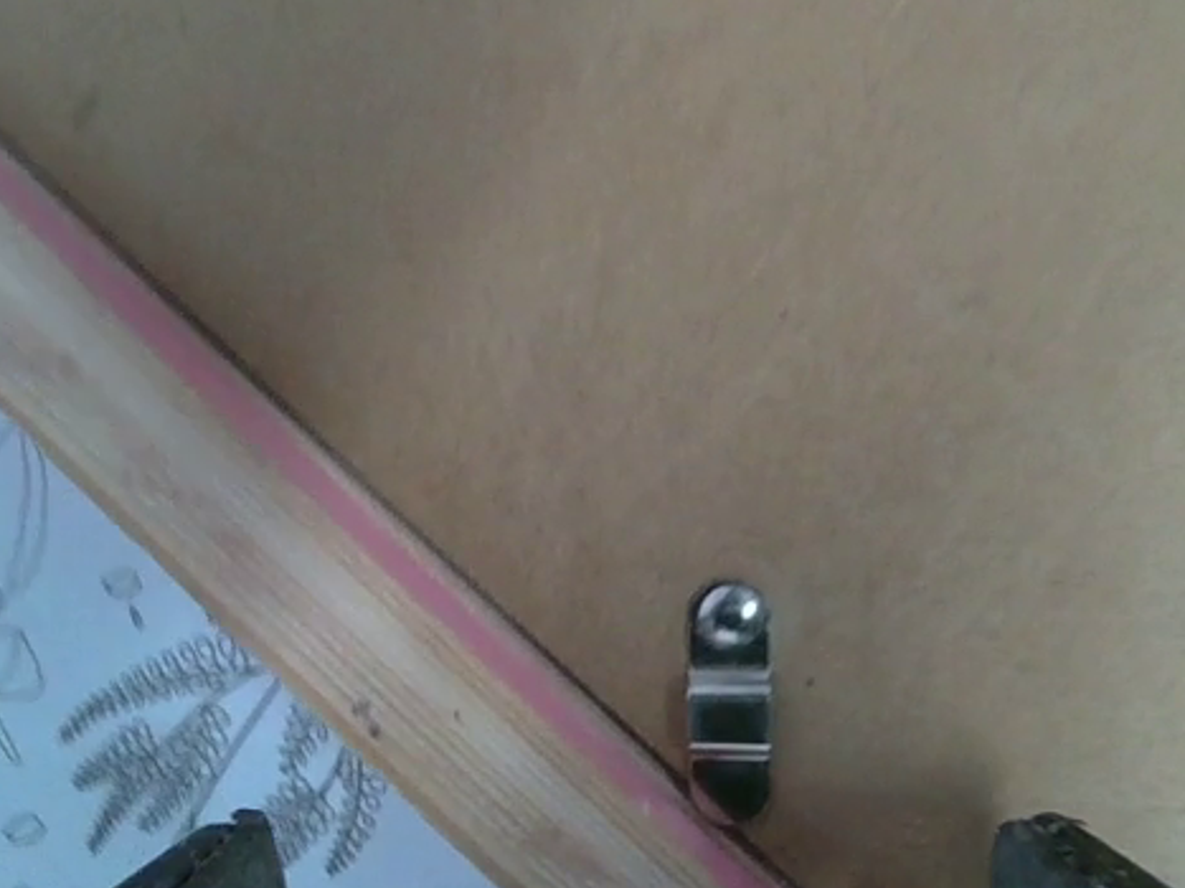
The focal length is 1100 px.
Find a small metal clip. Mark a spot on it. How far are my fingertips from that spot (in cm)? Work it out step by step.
Where the fingertips would meet: at (632, 878), depth ~ 9.5 cm
Small metal clip: at (729, 612), depth ~ 10.2 cm
Ahead = object depth - fingertip depth = 10.2 - 9.5 = 0.7 cm
Right of the fingertips ~ 0.9 cm
Down from the fingertips ~ -2.2 cm
Straight-line distance = sqrt(ahead**2 + right**2 + down**2) = sqrt(0.7**2 + 0.9**2 + (-2.2)**2) = 2.5 cm
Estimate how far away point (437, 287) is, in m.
0.103
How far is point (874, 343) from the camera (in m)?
0.098
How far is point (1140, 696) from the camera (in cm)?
9.9
